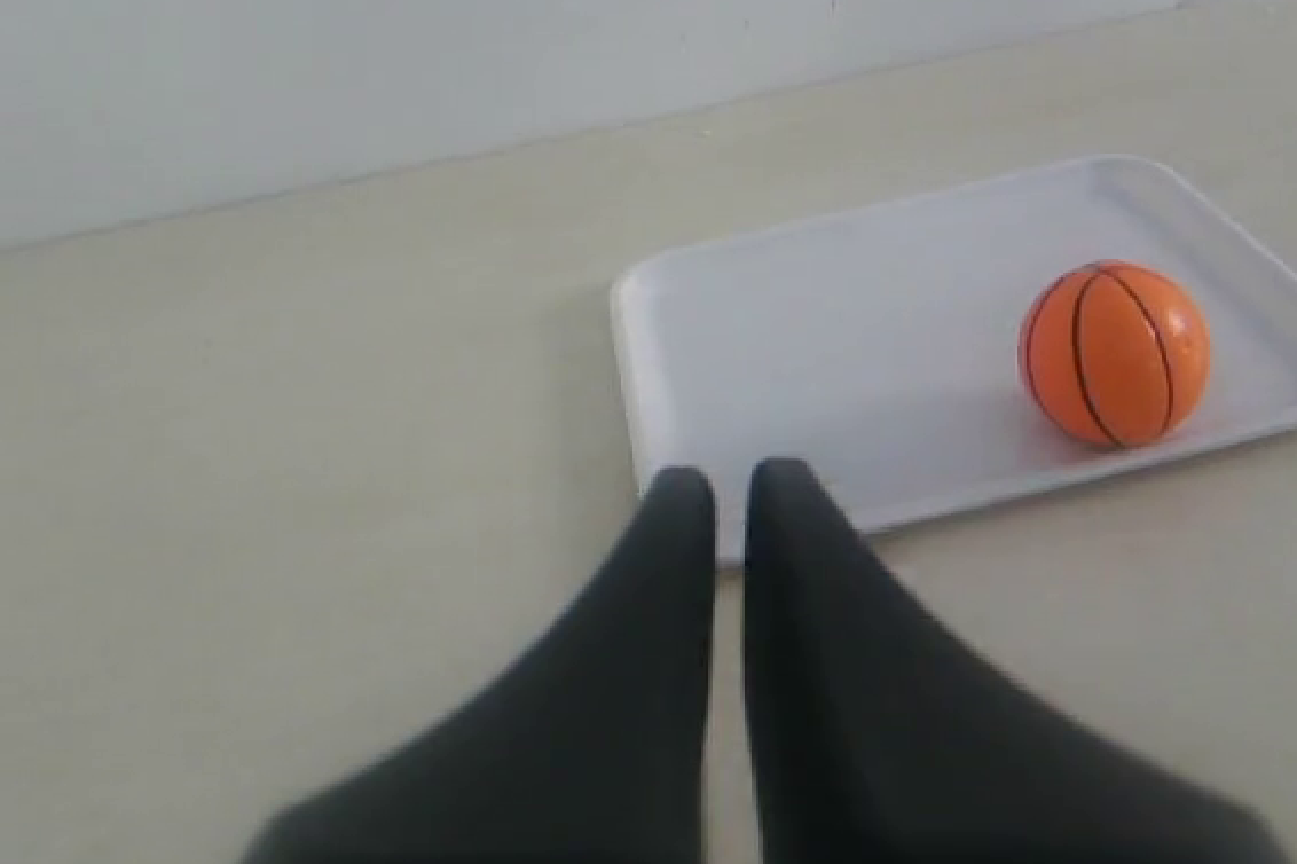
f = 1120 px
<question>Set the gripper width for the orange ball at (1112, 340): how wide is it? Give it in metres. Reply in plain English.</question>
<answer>A gripper closing on the orange ball at (1112, 340) needs an opening of about 0.059m.</answer>
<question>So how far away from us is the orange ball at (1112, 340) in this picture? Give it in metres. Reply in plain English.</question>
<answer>The estimated depth of the orange ball at (1112, 340) from the camera is 0.357m.</answer>
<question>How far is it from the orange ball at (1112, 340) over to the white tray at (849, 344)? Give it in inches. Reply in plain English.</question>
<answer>From the orange ball at (1112, 340) to the white tray at (849, 344) it is 5.0in.</answer>
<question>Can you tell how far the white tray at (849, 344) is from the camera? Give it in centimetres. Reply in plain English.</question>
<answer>The distance from the camera to the white tray at (849, 344) is 46.4cm.</answer>
